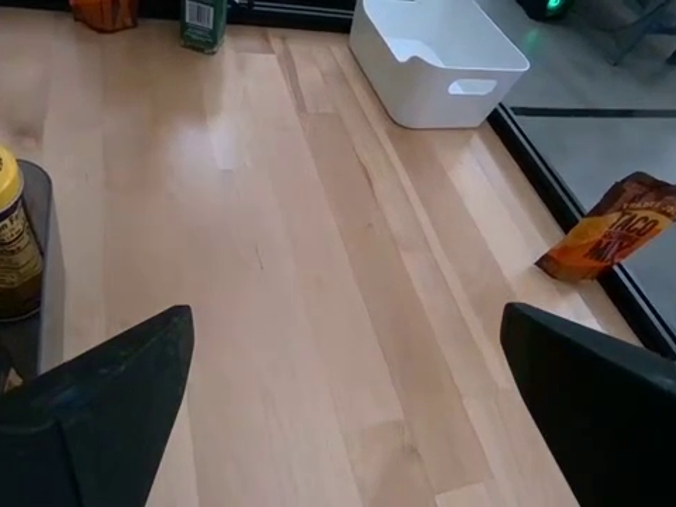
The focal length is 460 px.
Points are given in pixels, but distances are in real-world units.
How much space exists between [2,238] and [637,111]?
329.6 centimetres

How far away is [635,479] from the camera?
0.243 feet

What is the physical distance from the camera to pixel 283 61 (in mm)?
527

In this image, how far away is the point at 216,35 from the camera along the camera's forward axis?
0.475 m

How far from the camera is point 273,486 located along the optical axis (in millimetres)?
267

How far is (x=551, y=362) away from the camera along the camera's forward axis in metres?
0.092

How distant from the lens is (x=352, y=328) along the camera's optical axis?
0.344m

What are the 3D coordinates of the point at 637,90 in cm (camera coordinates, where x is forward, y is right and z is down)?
(295.9, 184.1, -100.6)

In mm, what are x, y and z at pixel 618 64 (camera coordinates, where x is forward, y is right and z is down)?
(3147, 1844, -1251)

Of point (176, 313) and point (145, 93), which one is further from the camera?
point (145, 93)

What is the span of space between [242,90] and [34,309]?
0.303 meters

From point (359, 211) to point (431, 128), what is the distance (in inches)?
6.77

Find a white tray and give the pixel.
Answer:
[434,57]

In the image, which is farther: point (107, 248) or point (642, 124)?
point (642, 124)

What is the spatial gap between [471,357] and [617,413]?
0.963 feet

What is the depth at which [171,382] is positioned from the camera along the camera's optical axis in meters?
0.093

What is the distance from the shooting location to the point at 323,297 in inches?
13.89
